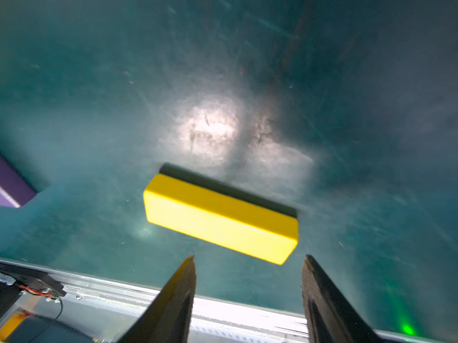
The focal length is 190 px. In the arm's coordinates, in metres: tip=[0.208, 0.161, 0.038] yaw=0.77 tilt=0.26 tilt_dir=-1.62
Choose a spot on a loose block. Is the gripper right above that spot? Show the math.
Loose block: at (219, 219)
Where the gripper would land: (251, 238)
Gap right in the picture ≈ -0.018 m
Gap up in the picture ≈ 0.010 m
Picture right, in the arm's axes = (cos(yaw), sin(yaw)) = (cos(0.77), sin(0.77)) = (0.718, 0.696)
Picture up, in the arm's axes = (-sin(yaw), cos(yaw)) = (-0.696, 0.718)
Move = gap right × picture right + gap up × picture up = -0.018 × (0.718, 0.696) + 0.010 × (-0.696, 0.718) = (-0.020, -0.005) m
Goal = tip + move = (0.208, 0.161) + (-0.020, -0.005) = (0.188, 0.156) m
Length of the move = √((-0.020)² + (-0.005)²) = 0.021 m
Lined up (within 0.02 m)? 0.021 ≥ 0.02, so no
